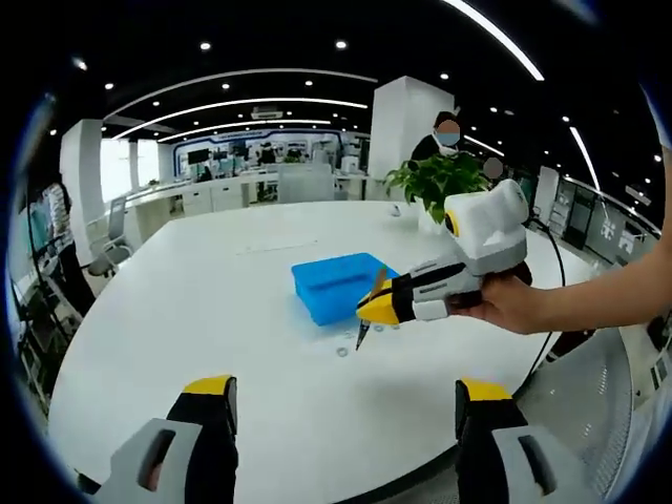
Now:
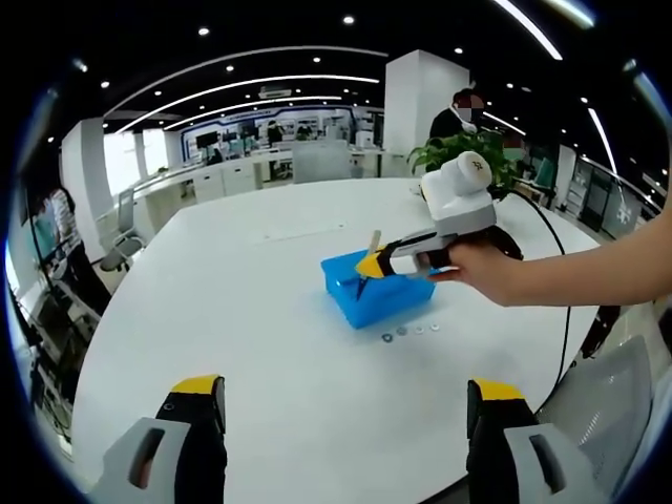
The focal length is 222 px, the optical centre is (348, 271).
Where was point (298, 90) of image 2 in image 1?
[289, 113]
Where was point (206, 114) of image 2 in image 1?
[199, 130]
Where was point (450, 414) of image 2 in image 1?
[411, 405]
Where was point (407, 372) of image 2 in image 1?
[368, 366]
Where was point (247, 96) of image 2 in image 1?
[240, 115]
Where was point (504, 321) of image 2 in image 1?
[469, 325]
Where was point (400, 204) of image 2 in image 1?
[376, 224]
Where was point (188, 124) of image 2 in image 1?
[182, 139]
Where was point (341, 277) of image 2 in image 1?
[309, 282]
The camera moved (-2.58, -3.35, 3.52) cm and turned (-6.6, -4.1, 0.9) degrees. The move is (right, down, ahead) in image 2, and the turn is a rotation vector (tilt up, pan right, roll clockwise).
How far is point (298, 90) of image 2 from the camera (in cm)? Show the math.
Match in image 1: (289, 113)
Lens distortion: too large to triangulate
Depth: about 391.0 cm
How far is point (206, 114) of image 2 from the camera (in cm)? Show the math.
Match in image 1: (199, 130)
Lens distortion: too large to triangulate
Depth: about 382.3 cm
